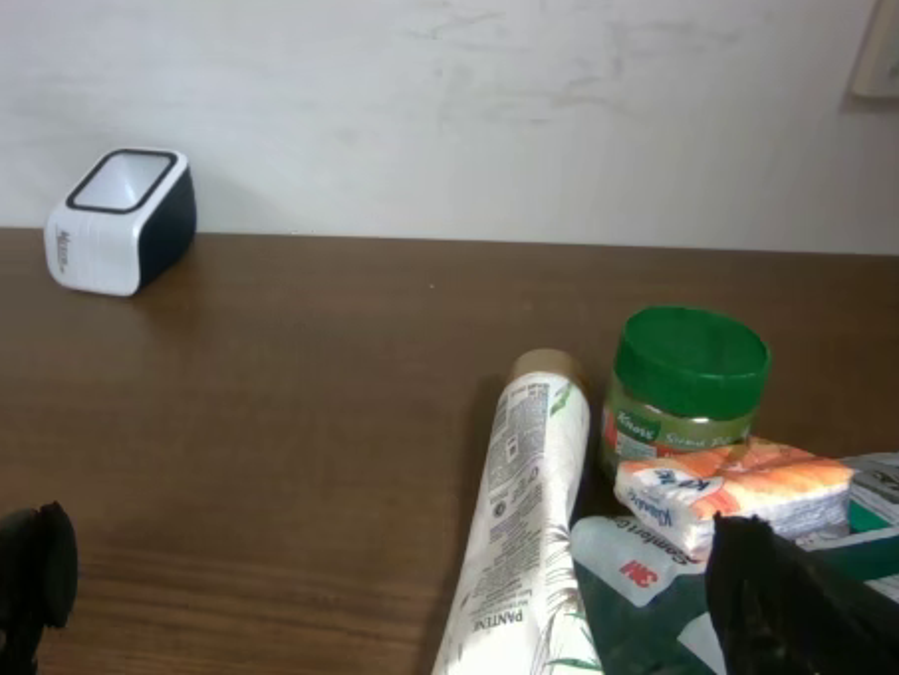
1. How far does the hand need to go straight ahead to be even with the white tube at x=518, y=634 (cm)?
approx. 7.7 centimetres
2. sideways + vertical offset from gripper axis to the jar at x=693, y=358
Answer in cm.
14.4 centimetres right and 6.8 centimetres down
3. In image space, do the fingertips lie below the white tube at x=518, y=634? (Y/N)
N
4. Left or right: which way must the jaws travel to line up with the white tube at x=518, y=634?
right
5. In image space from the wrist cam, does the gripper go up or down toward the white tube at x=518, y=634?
down
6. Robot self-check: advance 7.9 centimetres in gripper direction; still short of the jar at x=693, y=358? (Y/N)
Y
